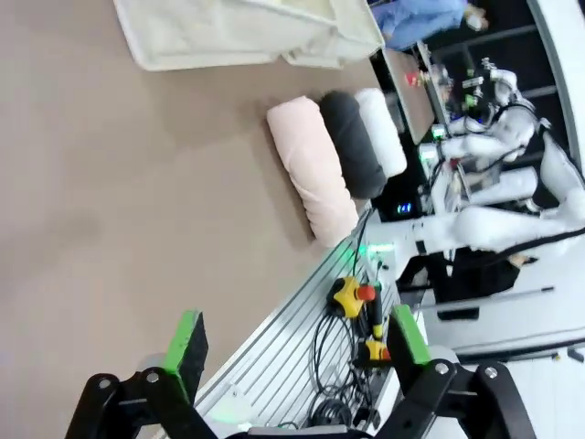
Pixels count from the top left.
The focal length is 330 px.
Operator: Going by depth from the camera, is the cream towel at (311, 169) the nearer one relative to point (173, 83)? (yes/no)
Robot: No
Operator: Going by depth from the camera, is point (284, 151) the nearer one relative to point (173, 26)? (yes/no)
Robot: No
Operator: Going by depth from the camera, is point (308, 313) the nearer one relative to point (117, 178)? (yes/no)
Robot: No
